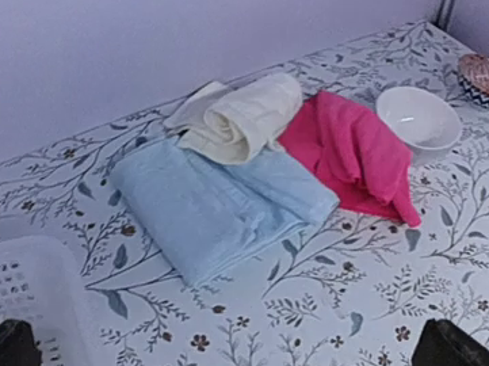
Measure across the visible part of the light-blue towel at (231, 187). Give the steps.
Physical size ~ 18.0 cm
Endpoints: (145, 227), (293, 159)
Apparent size = sqrt((293 - 145)**2 + (227 - 159)**2) = 163 px
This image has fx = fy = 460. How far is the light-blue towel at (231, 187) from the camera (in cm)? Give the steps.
Depth = focal length * physical size / apparent size = 460 * 18.0 / 163 = 50.8 cm
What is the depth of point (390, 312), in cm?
41.7
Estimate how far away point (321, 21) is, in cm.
72.5
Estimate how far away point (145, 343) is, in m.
0.390
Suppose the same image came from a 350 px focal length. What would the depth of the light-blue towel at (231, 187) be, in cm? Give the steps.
Depth = focal length * physical size / apparent size = 350 * 18.0 / 163 = 38.7 cm
